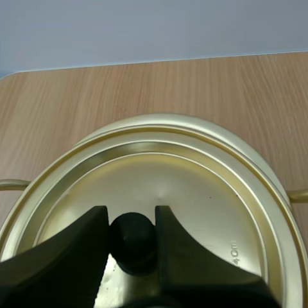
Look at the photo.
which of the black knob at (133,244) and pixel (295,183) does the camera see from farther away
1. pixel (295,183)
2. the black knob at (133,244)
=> 1
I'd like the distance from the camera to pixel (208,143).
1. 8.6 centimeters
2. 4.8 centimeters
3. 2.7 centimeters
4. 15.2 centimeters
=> 4
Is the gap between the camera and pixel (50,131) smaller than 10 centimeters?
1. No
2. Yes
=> 1
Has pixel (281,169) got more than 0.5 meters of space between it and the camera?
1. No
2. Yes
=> 1
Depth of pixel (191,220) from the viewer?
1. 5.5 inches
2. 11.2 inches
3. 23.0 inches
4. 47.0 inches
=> 1
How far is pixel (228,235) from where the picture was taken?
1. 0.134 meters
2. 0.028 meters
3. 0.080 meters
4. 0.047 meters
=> 1
